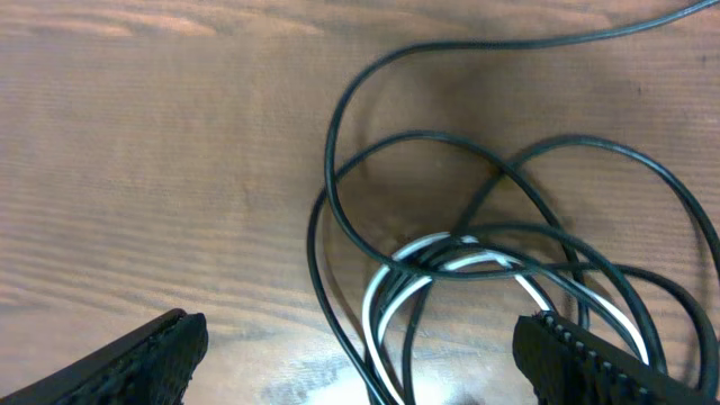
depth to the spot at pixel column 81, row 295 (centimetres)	22
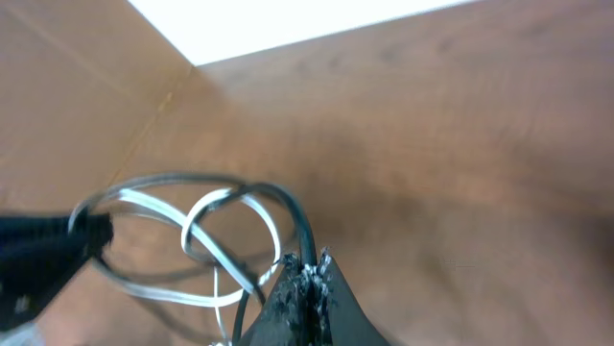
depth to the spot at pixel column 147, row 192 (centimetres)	72
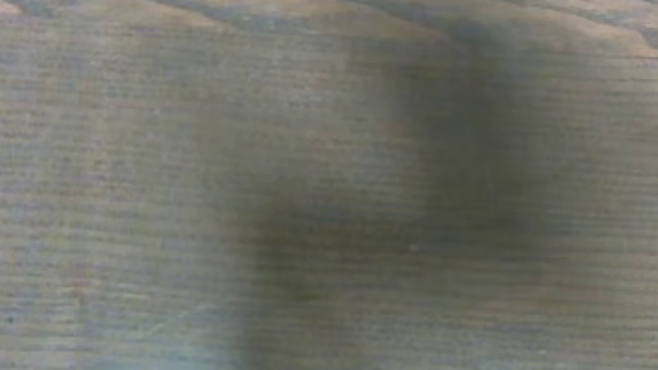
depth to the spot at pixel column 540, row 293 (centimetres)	20
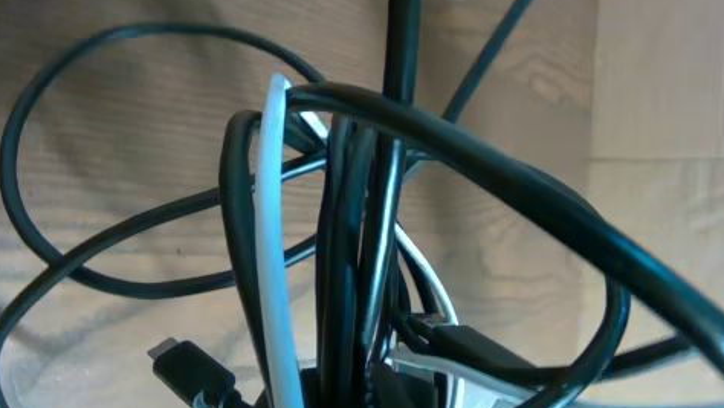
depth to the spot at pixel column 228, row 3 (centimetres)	25
